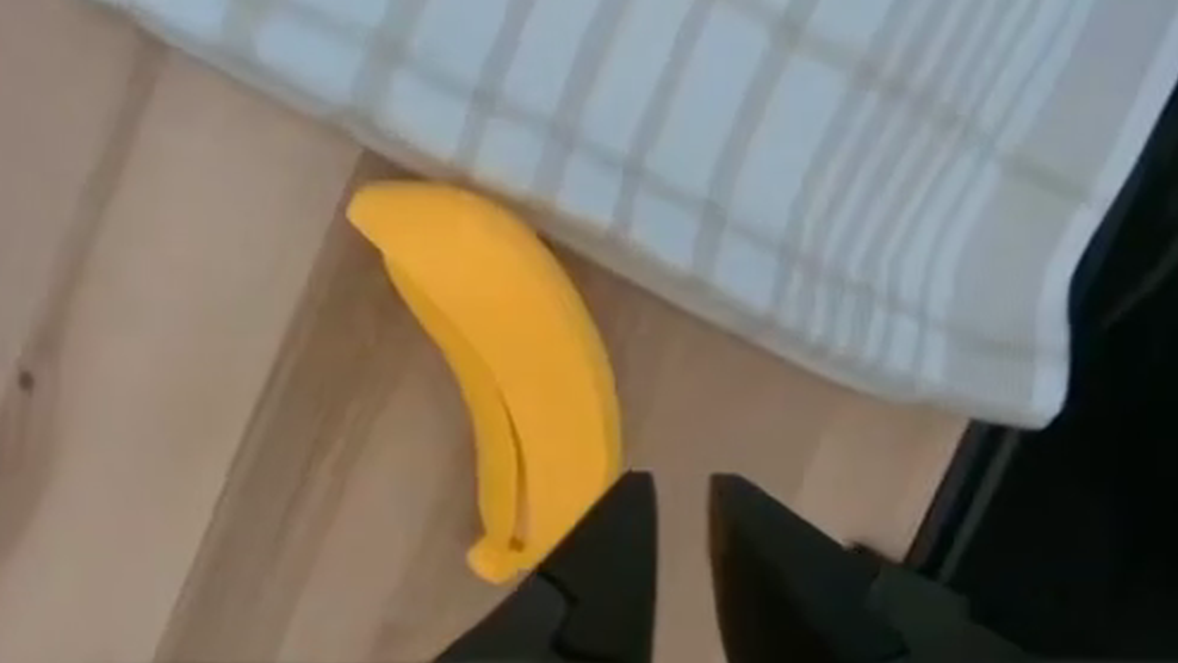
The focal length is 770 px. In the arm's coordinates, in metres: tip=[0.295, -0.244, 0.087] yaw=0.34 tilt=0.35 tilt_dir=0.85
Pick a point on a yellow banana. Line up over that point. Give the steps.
Yellow banana: at (511, 373)
Where the gripper would land: (577, 416)
Gap right in the image ≈ -0.013 m
Gap up in the image ≈ 0.010 m
Image right, in the arm's axes = (cos(yaw), sin(yaw)) = (cos(0.34), sin(0.34)) = (0.943, 0.333)
Image up, in the arm's axes = (-sin(yaw), cos(yaw)) = (-0.333, 0.943)
Move = gap right * image right + gap up * image up = -0.013 * (0.943, 0.333) + 0.010 * (-0.333, 0.943) = (-0.016, 0.005) m
New position = tip + move = (0.295, -0.244) + (-0.016, 0.005) = (0.279, -0.239) m
Length of the move = sqrt((-0.016)^2 + 0.005^2) = 0.017 m
Lined up to begin with (within 0.02 m)? 0.017 < 0.02, so yes
